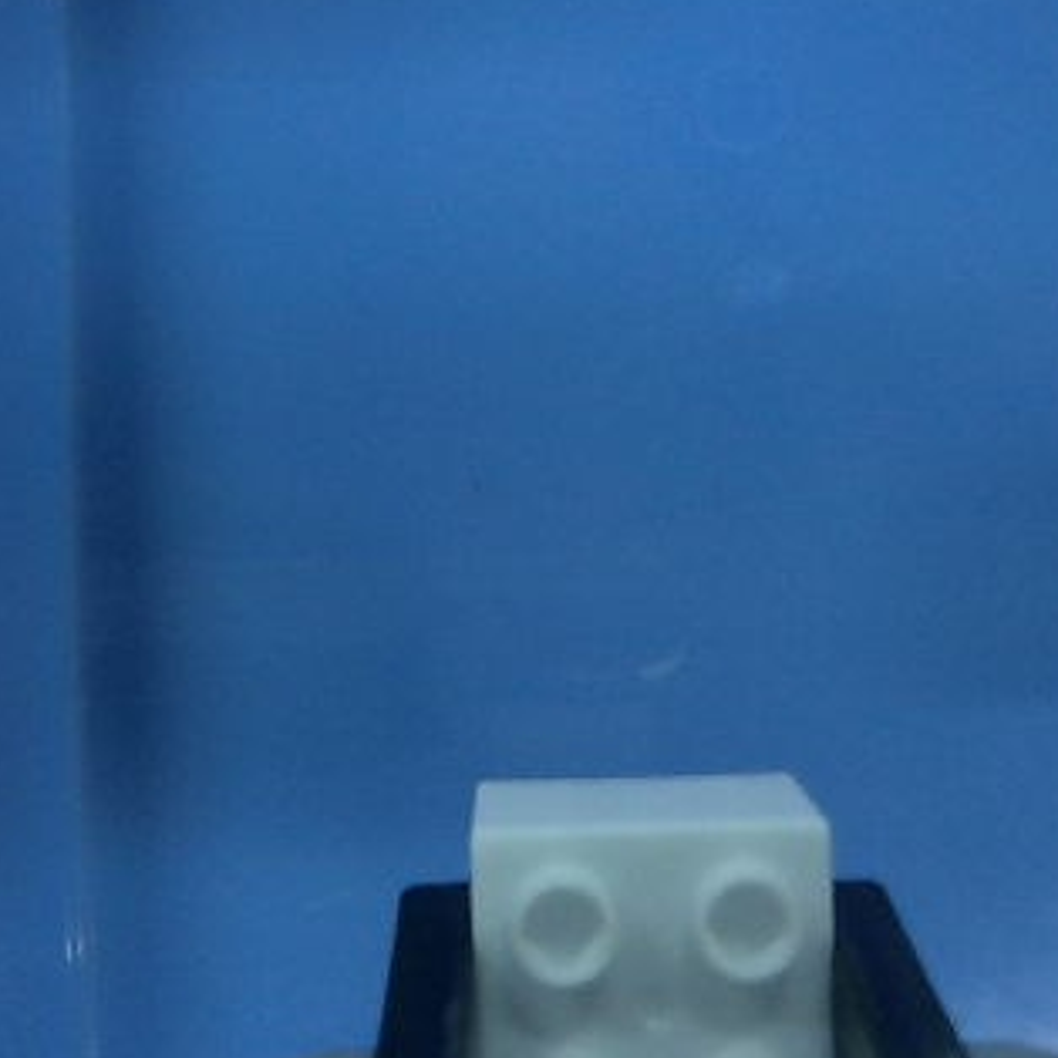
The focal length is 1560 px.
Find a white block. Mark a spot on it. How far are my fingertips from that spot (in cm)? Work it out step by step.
Where the fingertips would meet: at (641, 976), depth ≈ 16.0 cm
White block: at (651, 1042), depth ≈ 13.3 cm
Forward = object depth - fingertip depth = 13.3 - 16.0 = -2.7 cm
Right of the fingertips ≈ -0.1 cm
Down from the fingertips ≈ -0.4 cm
Total distance = sqrt(forward^2 + right^2 + down^2) = sqrt((-2.7)^2 + (-0.1)^2 + (-0.4)^2) = 2.7 cm
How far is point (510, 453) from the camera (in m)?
0.225
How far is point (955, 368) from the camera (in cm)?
22.6
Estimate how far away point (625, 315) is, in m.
0.228
